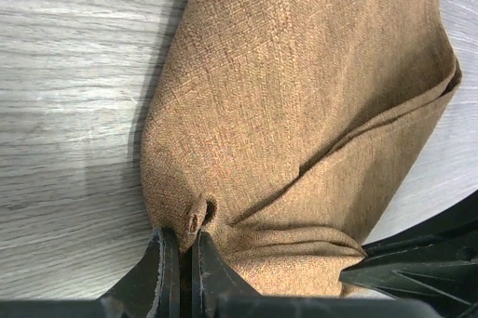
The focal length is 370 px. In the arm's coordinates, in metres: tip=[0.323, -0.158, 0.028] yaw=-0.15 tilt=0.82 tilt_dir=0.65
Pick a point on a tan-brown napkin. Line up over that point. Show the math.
Tan-brown napkin: at (309, 79)
Going straight down, the gripper lands at: (160, 223)
Error right in the image ≈ 0.093 m
Error up in the image ≈ 0.061 m
Image right, in the arm's axes = (cos(yaw), sin(yaw)) = (cos(-0.15), sin(-0.15)) = (0.989, -0.149)
Image up, in the arm's axes = (-sin(yaw), cos(yaw)) = (0.149, 0.989)
Move = error right * image right + error up * image up = 0.093 * (0.989, -0.149) + 0.061 * (0.149, 0.989) = (0.101, 0.046) m
Goal = tip + move = (0.323, -0.158) + (0.101, 0.046) = (0.424, -0.112) m
Length of the move = sqrt(0.101^2 + 0.046^2) = 0.111 m
Lined up before moving (within 0.02 m)? 0.111 >= 0.02, so no
